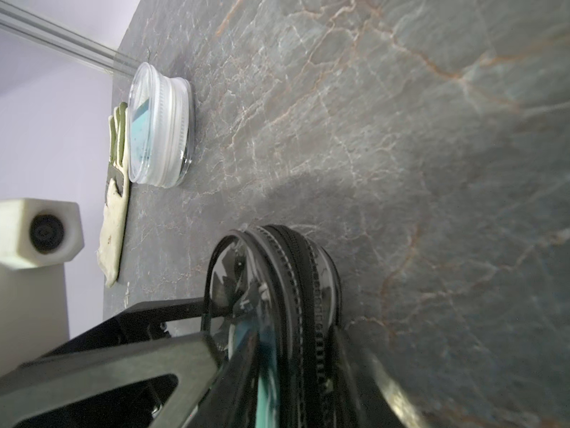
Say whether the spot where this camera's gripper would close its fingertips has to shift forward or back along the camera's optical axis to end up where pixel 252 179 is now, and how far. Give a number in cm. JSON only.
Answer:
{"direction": "forward", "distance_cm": 6.3}

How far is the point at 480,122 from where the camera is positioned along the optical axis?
7.6 centimetres

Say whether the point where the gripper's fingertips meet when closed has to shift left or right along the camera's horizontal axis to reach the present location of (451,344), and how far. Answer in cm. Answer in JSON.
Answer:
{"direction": "right", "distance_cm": 5.2}

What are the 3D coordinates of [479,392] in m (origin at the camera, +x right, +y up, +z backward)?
(0.061, -0.052, -0.075)

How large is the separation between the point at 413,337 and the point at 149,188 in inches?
12.37

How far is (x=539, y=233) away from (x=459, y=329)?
36mm

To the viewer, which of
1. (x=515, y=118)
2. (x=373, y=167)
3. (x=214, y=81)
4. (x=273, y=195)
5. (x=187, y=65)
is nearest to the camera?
(x=515, y=118)

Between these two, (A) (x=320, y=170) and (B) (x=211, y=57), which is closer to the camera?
(A) (x=320, y=170)

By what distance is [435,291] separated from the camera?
8.4cm

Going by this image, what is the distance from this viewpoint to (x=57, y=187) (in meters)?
0.46

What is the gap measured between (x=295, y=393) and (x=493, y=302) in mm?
67

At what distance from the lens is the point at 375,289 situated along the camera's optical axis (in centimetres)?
9.8

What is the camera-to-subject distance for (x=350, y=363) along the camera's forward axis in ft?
0.25

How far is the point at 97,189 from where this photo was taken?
1.615 ft

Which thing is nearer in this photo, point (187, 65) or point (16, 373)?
point (16, 373)

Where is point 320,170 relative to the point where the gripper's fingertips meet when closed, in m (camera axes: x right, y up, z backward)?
(0.014, 0.069, -0.024)

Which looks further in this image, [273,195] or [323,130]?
[273,195]

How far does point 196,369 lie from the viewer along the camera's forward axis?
0.306ft

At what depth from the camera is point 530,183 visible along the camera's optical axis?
0.07m

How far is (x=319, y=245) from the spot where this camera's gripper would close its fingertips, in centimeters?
4.3

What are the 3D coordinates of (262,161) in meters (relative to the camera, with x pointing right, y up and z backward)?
(-0.014, 0.032, -0.153)

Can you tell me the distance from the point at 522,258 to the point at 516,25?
67mm

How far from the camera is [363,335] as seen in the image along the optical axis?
0.10 metres

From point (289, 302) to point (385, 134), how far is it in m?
0.07

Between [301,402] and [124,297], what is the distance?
14.48 inches

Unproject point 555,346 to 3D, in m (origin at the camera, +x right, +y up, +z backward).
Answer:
(0.074, -0.034, -0.063)

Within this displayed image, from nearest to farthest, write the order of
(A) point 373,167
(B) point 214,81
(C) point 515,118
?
1. (C) point 515,118
2. (A) point 373,167
3. (B) point 214,81
